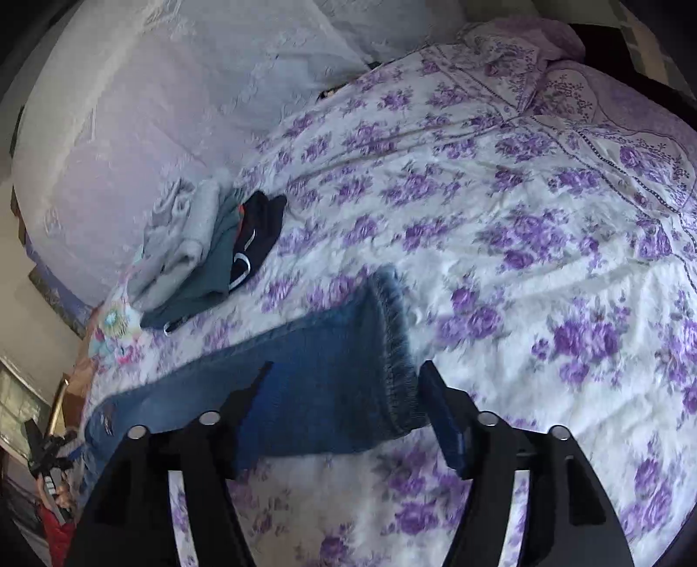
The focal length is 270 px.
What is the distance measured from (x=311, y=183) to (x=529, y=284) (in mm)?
360

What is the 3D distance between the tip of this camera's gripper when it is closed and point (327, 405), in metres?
0.041

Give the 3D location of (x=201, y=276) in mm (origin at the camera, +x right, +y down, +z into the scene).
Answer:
(-191, -27, 307)

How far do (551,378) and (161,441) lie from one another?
16.4 centimetres

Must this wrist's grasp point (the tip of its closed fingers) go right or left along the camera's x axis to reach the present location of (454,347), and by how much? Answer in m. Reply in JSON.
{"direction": "right", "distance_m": 0.058}

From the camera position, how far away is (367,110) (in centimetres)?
37.0

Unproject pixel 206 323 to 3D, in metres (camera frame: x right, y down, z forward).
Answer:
(-0.193, 0.035, 0.323)

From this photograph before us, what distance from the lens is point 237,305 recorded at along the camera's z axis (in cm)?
30.3

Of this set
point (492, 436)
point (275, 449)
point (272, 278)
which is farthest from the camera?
point (272, 278)

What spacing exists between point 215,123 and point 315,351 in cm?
58.9

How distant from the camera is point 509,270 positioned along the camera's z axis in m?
0.152

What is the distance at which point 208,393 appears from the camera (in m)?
0.221

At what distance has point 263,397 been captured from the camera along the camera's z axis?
9.3 centimetres

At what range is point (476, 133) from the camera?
0.271 metres

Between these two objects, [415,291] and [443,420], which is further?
[415,291]

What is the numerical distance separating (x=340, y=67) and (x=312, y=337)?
0.490 meters

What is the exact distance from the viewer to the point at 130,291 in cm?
35.2

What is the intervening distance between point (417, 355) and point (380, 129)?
0.360 metres

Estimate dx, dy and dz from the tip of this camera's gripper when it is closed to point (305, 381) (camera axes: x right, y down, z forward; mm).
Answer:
(-31, 20, 43)

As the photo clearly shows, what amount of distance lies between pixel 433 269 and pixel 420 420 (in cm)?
10.9

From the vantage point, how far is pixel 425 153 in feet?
0.967

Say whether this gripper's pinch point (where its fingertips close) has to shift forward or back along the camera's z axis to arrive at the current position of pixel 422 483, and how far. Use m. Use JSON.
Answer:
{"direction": "back", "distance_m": 0.026}

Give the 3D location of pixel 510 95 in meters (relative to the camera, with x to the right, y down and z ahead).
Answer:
(0.241, -0.304, 0.262)

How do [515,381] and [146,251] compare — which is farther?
[146,251]

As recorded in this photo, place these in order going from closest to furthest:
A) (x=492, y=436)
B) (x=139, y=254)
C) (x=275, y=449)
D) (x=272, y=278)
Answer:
1. (x=492, y=436)
2. (x=275, y=449)
3. (x=272, y=278)
4. (x=139, y=254)

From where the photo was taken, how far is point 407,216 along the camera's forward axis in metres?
0.244
